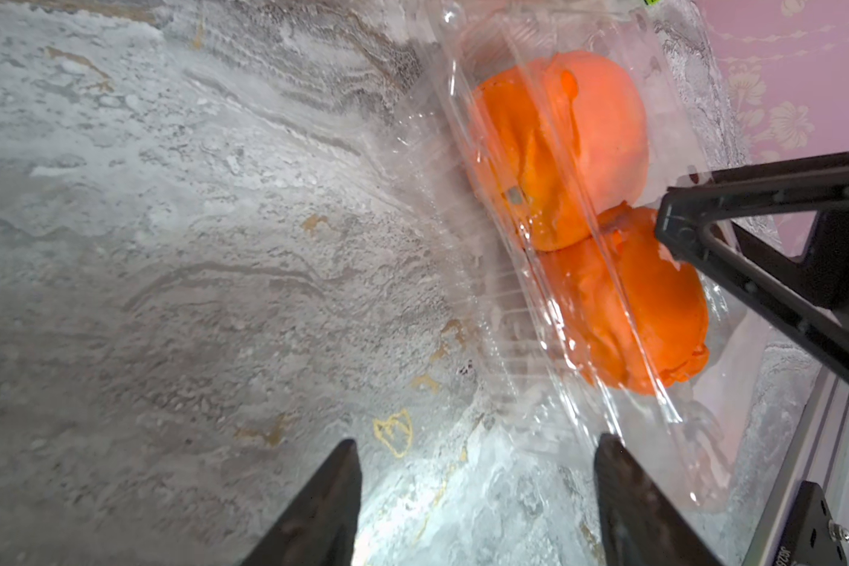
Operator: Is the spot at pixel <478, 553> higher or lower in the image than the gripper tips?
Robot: lower
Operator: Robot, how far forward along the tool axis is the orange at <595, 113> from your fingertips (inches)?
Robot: approximately 3.3 inches
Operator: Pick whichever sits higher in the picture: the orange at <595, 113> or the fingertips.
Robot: the orange at <595, 113>
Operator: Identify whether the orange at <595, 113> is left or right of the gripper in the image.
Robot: right
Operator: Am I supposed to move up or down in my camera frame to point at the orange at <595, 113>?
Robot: up
